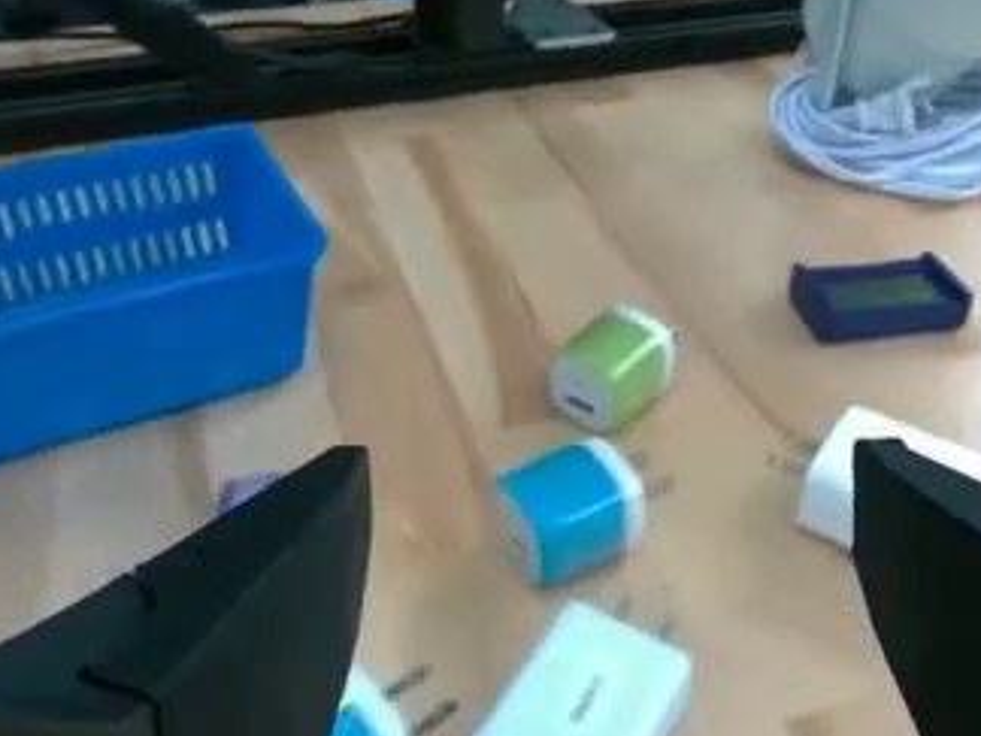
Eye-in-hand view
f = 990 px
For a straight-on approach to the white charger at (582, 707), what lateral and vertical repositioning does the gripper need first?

Go 1 mm to the left and 105 mm down.

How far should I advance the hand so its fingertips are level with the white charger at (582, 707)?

That'd be 87 mm.

